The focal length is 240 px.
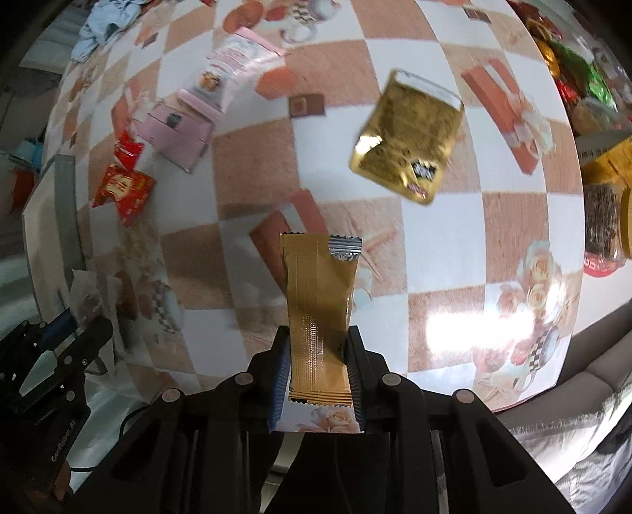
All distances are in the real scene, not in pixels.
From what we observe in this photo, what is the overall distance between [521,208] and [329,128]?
0.18 meters

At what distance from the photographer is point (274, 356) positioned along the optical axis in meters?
0.09

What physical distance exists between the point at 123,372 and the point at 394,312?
1.229 feet

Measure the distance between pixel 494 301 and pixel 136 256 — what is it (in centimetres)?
36.1

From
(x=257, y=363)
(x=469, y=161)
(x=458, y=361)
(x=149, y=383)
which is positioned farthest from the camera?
(x=149, y=383)

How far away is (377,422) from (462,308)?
164 millimetres

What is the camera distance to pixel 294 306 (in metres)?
0.11

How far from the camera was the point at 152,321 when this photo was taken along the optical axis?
0.22m

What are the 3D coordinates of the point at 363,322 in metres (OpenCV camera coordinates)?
(0.036, 0.042, 0.189)

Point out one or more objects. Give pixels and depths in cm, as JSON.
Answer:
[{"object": "gold bar wrapper", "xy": [318, 312], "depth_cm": 10.6}]

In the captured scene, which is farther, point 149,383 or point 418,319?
point 149,383

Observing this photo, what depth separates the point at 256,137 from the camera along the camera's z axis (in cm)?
17.4

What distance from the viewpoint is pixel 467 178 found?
16.0 centimetres

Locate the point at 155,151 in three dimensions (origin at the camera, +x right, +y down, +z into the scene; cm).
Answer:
(-16.2, -11.7, 18.3)

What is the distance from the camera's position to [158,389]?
0.811ft

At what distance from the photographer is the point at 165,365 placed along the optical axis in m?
0.24

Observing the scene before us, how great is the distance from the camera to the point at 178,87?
0.17m
